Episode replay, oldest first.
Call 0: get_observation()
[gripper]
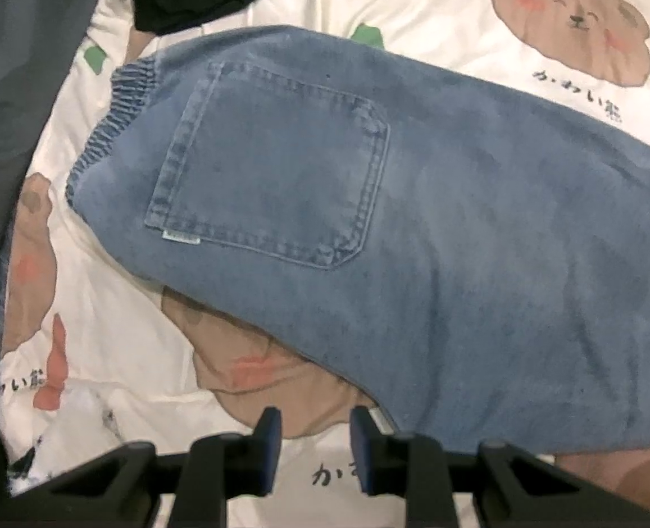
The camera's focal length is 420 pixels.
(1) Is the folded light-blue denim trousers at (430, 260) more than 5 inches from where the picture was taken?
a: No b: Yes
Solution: b: Yes
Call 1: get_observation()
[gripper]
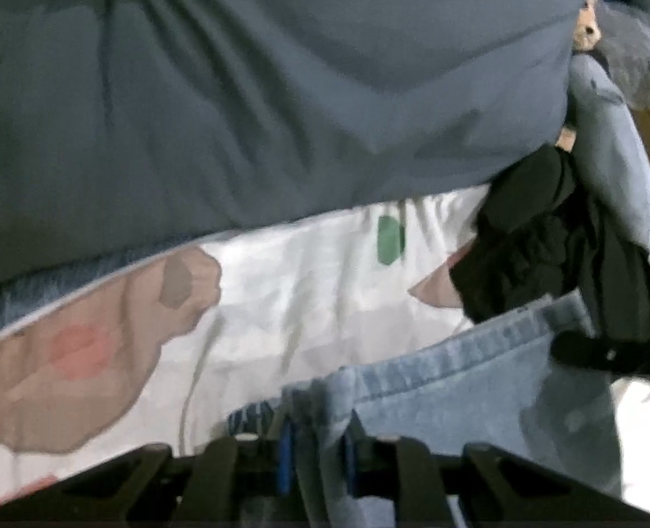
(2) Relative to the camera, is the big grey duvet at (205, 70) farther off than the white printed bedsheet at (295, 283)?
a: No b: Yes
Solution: a: No
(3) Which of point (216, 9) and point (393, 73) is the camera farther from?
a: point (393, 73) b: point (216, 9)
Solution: a: point (393, 73)
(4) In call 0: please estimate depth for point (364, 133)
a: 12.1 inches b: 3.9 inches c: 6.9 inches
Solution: a: 12.1 inches
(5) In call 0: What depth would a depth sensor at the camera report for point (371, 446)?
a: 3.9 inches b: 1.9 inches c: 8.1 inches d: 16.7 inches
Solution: a: 3.9 inches
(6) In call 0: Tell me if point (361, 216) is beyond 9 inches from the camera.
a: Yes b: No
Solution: a: Yes
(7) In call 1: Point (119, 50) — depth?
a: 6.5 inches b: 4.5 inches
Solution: a: 6.5 inches
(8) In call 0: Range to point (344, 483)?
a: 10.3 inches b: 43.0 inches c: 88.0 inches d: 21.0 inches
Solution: a: 10.3 inches
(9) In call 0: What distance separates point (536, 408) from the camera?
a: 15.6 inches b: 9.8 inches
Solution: b: 9.8 inches
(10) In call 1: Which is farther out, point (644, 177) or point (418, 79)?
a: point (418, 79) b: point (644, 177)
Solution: b: point (644, 177)
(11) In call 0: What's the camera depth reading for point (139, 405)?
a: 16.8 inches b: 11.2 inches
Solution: b: 11.2 inches
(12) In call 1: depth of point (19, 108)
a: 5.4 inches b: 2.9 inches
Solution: a: 5.4 inches
